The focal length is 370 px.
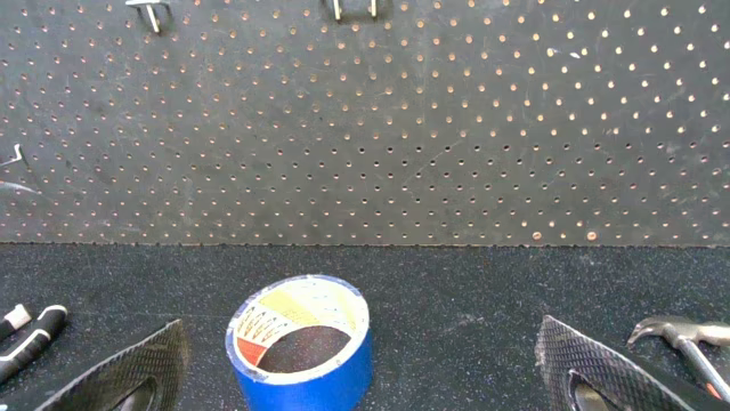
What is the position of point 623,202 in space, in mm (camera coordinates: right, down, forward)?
(237, -6, 338)

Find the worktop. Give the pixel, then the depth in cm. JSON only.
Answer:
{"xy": [479, 308], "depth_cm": 30.6}

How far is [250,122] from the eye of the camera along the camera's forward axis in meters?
0.339

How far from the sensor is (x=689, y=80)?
0.938 feet

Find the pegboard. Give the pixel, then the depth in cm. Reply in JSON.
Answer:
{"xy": [456, 137], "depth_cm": 32.5}

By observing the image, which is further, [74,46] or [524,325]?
[74,46]

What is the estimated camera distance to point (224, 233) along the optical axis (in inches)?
15.66

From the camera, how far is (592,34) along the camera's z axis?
0.911 feet

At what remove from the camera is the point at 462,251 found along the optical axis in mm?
369

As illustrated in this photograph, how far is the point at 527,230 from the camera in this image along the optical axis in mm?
360

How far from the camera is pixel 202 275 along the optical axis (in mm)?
363

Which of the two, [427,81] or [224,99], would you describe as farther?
[224,99]

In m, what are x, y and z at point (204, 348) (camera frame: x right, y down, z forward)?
(-0.122, 0.108, 0.288)

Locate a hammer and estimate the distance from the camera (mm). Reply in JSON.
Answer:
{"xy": [673, 332], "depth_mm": 264}

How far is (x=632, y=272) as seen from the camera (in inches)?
12.95

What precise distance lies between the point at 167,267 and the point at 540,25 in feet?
1.305

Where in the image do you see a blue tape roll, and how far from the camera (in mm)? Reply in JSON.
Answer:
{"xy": [299, 338], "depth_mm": 293}

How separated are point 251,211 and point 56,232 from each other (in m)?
0.236

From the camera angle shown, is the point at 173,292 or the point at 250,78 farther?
the point at 173,292

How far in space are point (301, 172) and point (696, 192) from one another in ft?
1.162

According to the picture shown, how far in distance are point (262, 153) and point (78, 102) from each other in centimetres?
17.9
